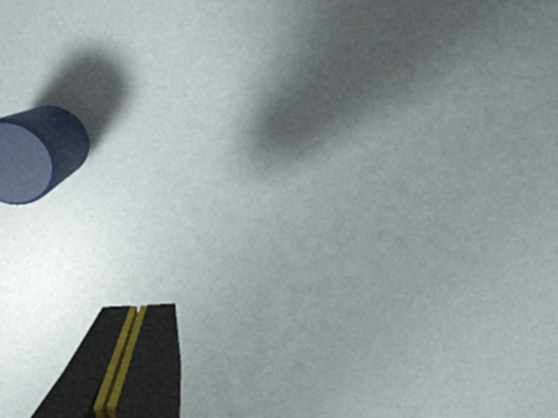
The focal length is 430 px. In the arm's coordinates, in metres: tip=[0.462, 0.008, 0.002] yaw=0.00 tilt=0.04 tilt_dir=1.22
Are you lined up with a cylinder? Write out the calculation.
Cylinder: at (25, 153)
Where the gripper would land: (172, 233)
Offset right in the picture ≈ -0.037 m
Offset up in the picture ≈ 0.045 m
Picture right, in the arm's axes = (cos(yaw), sin(yaw)) = (cos(0.00), sin(0.00)) = (1.000, 0.000)
Picture up, in the arm's axes = (-sin(yaw), cos(yaw)) = (0.000, 1.000)
Move = offset right × picture right + offset up × picture up = -0.037 × (1.000, 0.000) + 0.045 × (0.000, 1.000) = (-0.037, 0.045) m
New position = tip + move = (0.462, 0.008) + (-0.037, 0.045) = (0.425, 0.053) m
Distance to move = √((-0.037)² + 0.045²) = 0.058 m
Lined up (within 0.02 m)? 0.058 ≥ 0.02, so no
